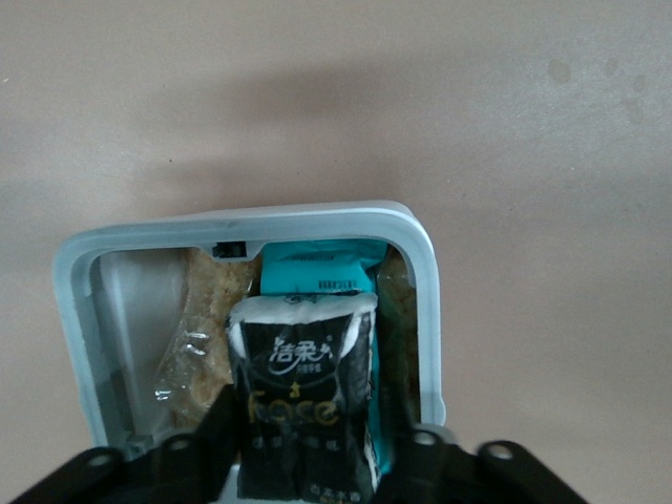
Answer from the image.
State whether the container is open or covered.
The container is open at the top, with its contents showing.
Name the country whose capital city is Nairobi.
Nairobi is the capital of Kenya.
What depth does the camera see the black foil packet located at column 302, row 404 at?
Looks like 5.4 in.
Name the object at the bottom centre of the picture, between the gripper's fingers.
A black packet of tissues
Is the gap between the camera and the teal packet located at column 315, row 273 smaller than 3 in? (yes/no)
No.
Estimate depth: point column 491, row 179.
That's 9.6 in.
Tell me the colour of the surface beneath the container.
The surface is a pinkish beige.
